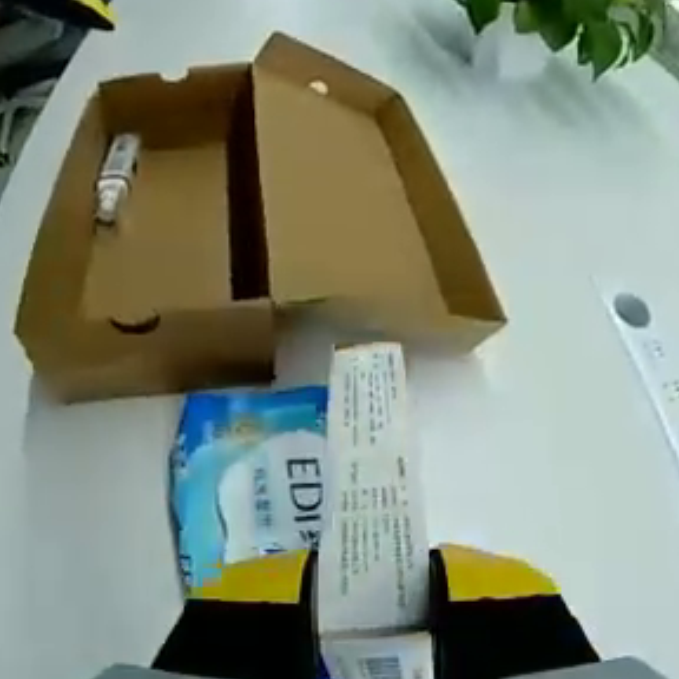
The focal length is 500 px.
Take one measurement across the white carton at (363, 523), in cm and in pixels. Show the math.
Real size: about 2.4 cm
Edges: (327, 525), (422, 522)
Size in pixels = sqrt((422 - 327)^2 + (525 - 522)^2) = 95 px
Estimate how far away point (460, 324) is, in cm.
30.8
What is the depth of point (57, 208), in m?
0.297
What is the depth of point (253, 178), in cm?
34.8
